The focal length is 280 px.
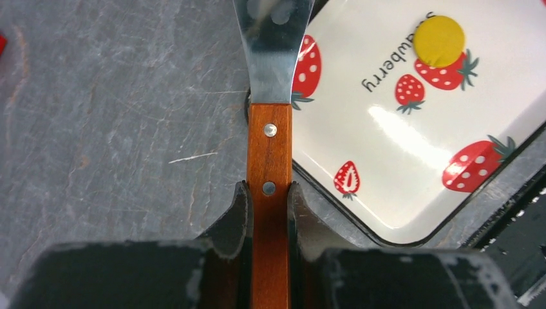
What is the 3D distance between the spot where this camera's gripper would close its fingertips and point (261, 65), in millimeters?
64

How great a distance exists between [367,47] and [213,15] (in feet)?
0.637

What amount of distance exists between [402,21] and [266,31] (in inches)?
9.71

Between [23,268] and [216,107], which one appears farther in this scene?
[23,268]

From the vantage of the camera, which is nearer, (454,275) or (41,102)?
(454,275)

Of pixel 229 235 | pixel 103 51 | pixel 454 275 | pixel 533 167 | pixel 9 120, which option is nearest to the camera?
pixel 454 275

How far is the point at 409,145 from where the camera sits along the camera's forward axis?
0.316 m

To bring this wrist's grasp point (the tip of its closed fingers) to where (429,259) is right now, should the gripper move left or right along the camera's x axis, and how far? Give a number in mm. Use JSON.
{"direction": "right", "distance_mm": 20}

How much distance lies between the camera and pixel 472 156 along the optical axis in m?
0.305

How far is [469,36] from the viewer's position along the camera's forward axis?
0.300 meters

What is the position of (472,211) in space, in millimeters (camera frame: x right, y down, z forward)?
(220, 63, 311)

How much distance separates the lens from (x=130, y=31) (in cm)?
37.1

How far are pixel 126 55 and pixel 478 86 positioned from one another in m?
0.433

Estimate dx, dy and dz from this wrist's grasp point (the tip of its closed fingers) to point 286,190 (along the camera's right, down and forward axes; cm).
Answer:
(0.6, -0.2, -2.0)

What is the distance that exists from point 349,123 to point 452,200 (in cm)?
13.9

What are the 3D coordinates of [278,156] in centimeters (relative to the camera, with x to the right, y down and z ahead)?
(0.0, 0.0, 13.0)

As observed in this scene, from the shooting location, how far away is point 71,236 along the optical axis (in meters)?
0.403

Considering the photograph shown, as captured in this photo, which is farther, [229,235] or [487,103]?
[487,103]

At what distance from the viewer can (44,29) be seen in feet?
1.289

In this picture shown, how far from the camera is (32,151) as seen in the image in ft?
1.335

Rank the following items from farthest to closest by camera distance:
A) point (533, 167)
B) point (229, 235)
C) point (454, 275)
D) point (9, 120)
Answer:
1. point (9, 120)
2. point (533, 167)
3. point (229, 235)
4. point (454, 275)

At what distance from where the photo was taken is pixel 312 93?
0.331 m

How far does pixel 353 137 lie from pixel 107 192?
342mm

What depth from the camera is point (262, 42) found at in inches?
5.27

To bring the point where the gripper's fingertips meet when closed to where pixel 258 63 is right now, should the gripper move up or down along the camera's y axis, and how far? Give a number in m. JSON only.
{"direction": "up", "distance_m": 0.063}

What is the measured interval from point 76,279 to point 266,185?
9.9 cm

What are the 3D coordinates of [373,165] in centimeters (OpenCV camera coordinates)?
(11.1, 1.1, 32.3)
